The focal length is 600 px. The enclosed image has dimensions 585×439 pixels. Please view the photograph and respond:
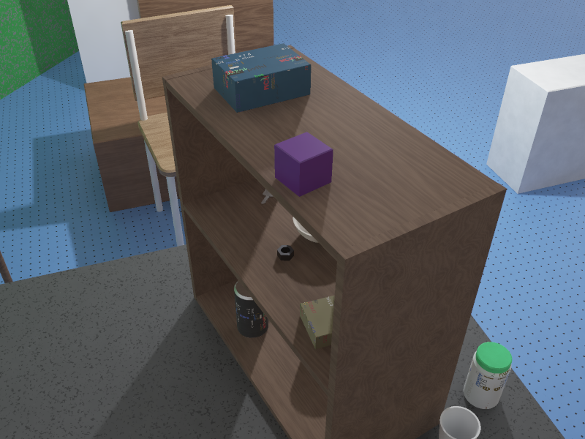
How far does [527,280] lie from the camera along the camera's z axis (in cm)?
233.0

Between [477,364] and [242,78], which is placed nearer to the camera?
[242,78]

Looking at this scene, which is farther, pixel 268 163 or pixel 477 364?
pixel 477 364

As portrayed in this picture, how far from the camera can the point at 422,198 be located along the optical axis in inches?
29.55

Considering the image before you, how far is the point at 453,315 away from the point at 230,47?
1727 mm

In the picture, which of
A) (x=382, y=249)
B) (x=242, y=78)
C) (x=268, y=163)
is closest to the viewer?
(x=382, y=249)

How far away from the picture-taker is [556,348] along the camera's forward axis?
2073mm

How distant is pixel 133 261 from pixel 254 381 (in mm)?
470

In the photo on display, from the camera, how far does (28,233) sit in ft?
8.316

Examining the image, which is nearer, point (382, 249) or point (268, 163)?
point (382, 249)

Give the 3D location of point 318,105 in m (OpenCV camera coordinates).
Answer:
(0.041, -0.178, 0.936)

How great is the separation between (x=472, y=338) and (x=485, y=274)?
115.8cm

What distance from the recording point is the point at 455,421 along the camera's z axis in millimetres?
1052

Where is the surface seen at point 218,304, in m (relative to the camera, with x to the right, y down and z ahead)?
(-0.163, 0.187, 1.315)

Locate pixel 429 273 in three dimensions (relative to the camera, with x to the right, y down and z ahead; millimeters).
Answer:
(179, 70, 780)

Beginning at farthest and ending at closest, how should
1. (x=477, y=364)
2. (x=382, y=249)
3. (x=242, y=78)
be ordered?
(x=477, y=364) → (x=242, y=78) → (x=382, y=249)

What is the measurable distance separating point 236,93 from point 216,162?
278 millimetres

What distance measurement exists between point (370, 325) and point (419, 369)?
204 mm

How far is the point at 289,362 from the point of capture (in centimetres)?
119.5

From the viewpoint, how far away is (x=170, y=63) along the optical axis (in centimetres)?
228.3

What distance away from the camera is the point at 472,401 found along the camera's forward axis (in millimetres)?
1126

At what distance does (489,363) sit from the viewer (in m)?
1.062

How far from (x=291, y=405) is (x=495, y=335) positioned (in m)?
1.233
